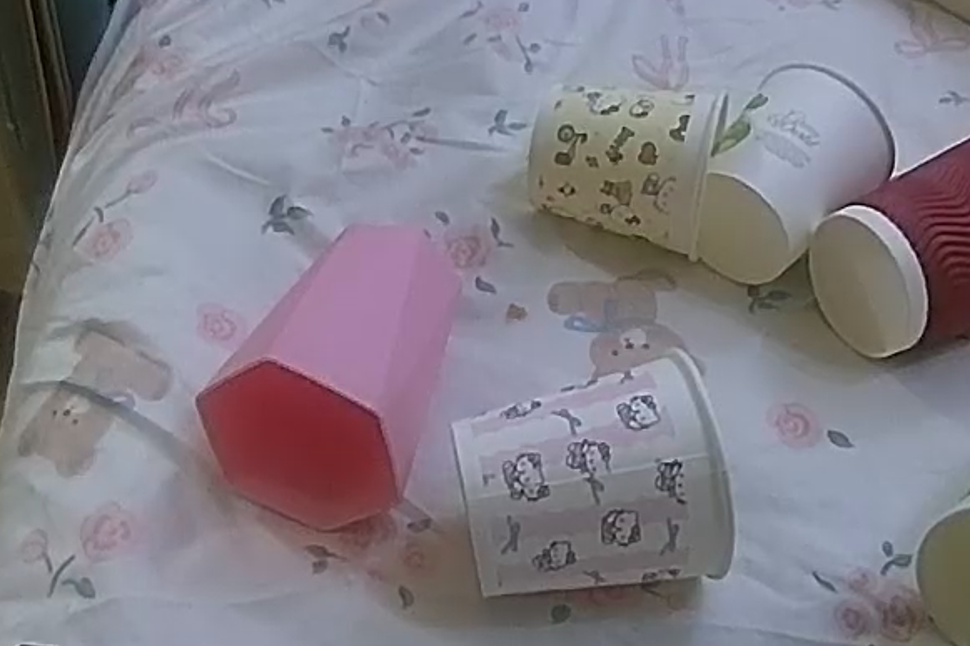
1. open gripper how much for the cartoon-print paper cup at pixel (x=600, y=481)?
7.1 cm
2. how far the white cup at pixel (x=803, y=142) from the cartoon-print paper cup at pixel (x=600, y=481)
18.5 cm
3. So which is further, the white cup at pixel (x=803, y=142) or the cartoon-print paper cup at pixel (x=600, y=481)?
the white cup
